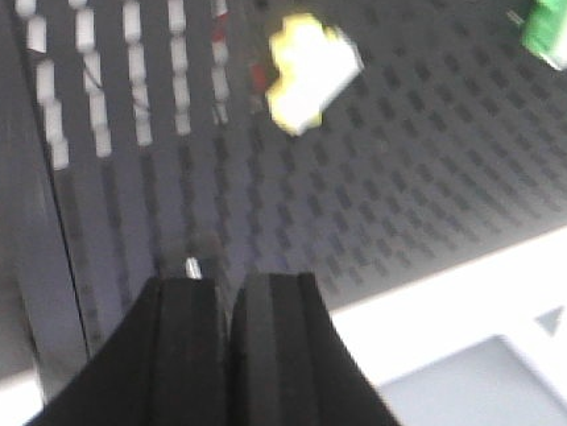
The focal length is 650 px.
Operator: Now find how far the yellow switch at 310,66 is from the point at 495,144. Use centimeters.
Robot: Approx. 14.5cm
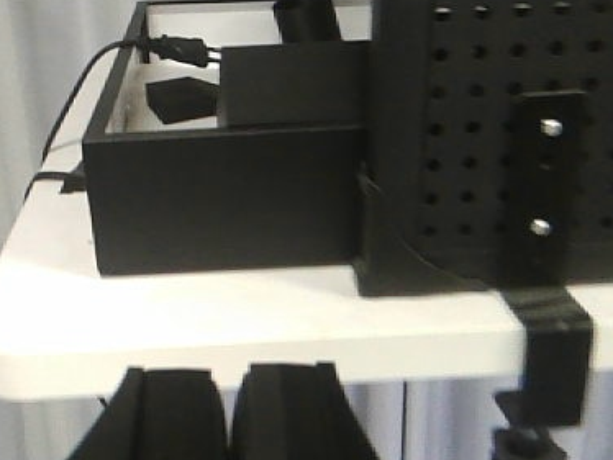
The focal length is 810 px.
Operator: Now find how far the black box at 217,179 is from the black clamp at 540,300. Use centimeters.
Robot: Approx. 15.5cm
